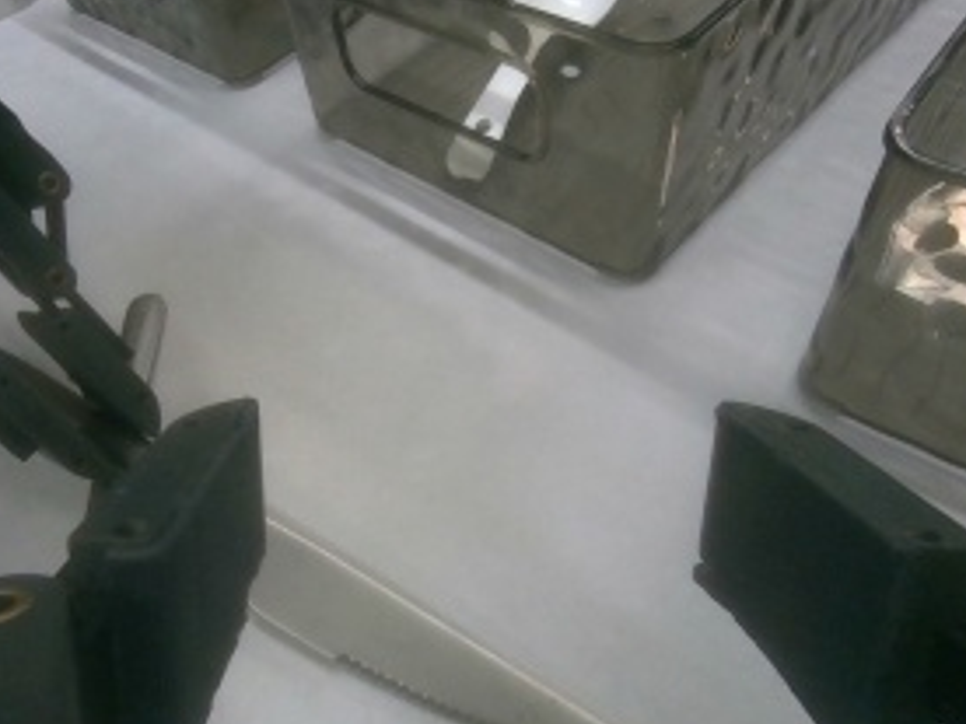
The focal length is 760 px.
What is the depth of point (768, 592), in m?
0.09
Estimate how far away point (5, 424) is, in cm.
18.1
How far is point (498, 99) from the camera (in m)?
0.27
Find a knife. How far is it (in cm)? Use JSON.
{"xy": [320, 599], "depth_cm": 18.4}
